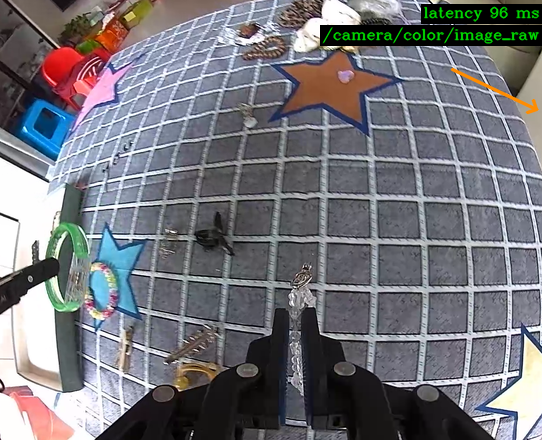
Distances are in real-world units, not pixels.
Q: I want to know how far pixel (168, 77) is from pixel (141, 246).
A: 0.289 m.
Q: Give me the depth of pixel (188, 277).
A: 0.251 m.
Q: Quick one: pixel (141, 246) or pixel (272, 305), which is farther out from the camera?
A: Pixel (141, 246).
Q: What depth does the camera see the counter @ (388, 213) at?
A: 0.222 m.
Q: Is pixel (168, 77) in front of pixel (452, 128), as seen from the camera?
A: No.
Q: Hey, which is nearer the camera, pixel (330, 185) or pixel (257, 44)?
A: Pixel (330, 185).
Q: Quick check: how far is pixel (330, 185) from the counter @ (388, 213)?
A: 0.058 m.
